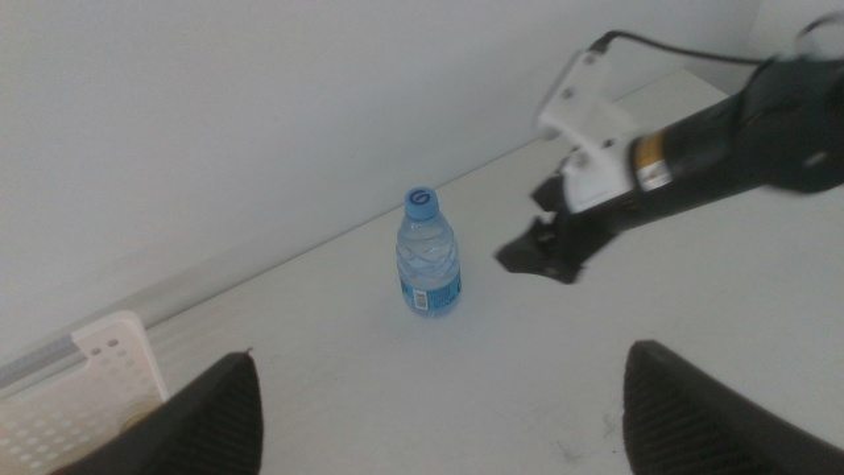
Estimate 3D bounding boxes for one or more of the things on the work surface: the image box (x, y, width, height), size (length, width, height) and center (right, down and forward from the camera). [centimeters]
clear plastic water bottle: [396, 187, 66, 130], [5.9, 4.4, 16.7], [0.7, 2.6, 60.0] cm

